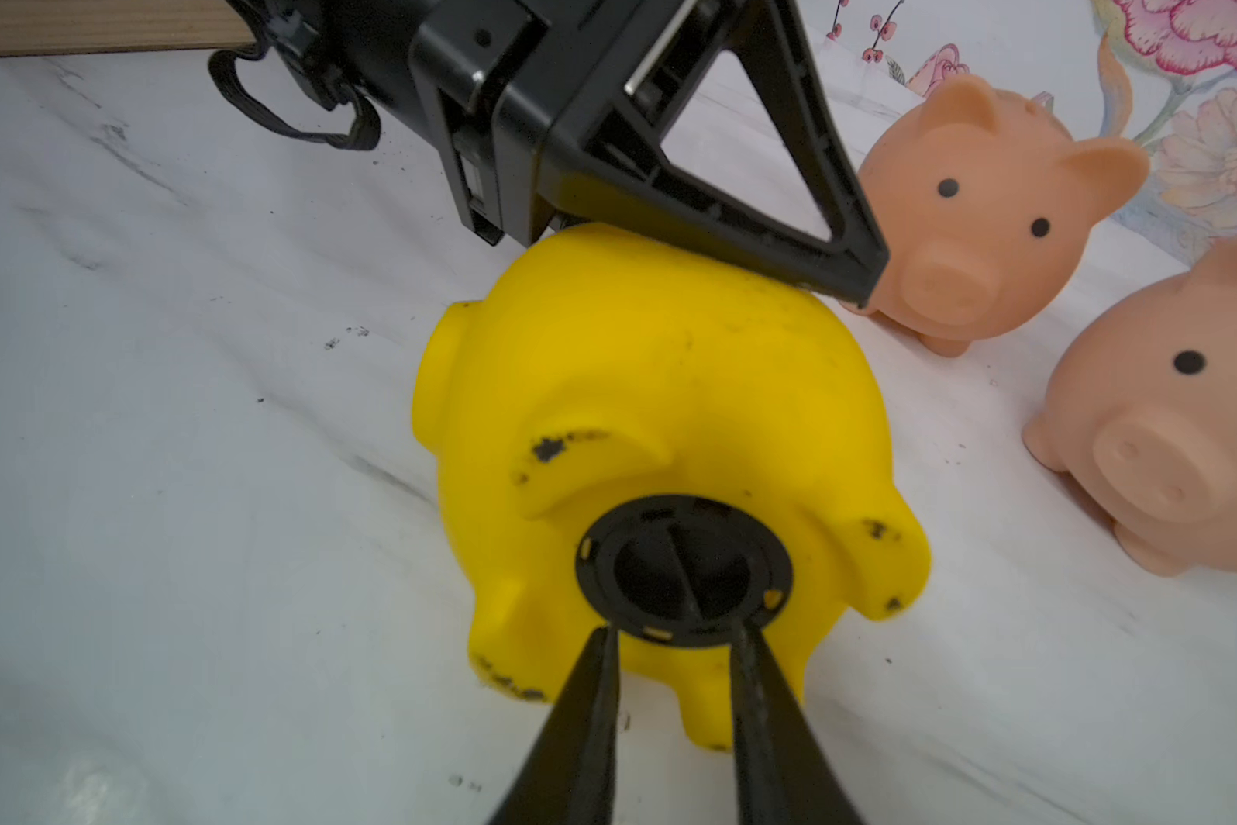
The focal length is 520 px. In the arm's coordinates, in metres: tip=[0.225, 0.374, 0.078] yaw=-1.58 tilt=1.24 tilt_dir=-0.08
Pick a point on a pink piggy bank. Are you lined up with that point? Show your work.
Pink piggy bank: pixel (991, 195)
Going straight down, the gripper lands at: (626, 738)
Gap right in the image ≈ 0.120 m
Gap up in the image ≈ 0.155 m
Image right, in the arm's axes = (cos(yaw), sin(yaw)) = (cos(-1.58), sin(-1.58)) = (-0.009, -1.000)
Image up, in the arm's axes = (-sin(yaw), cos(yaw)) = (1.000, -0.009)
Move = gap right × image right + gap up × image up = 0.120 × (-0.009, -1.000) + 0.155 × (1.000, -0.009) = (0.154, -0.121) m
New position = tip + move = (0.225, 0.374) + (0.154, -0.121) = (0.379, 0.253) m
Length of the move = √(0.154² + (-0.121)²) = 0.196 m
Lined up (within 0.02 m)? 0.196 ≥ 0.02, so no
